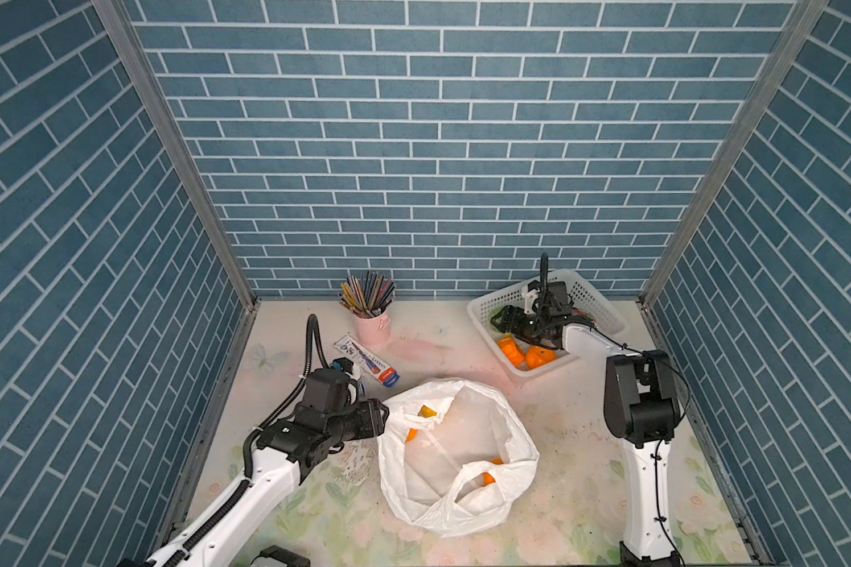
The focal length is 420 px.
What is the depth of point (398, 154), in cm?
92.9
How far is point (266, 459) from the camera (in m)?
0.542
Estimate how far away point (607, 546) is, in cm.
81.7
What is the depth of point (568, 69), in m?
0.805
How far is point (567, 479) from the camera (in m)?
0.899
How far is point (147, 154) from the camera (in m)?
0.839
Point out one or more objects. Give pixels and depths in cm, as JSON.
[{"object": "coloured pencils bunch", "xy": [369, 294], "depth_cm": 107.2}]
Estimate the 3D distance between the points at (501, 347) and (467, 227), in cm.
32.2
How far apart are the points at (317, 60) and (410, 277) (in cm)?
57.4
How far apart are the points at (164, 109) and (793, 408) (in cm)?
134.3
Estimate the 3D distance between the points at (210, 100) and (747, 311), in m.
1.190
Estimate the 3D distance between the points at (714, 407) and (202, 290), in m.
1.271
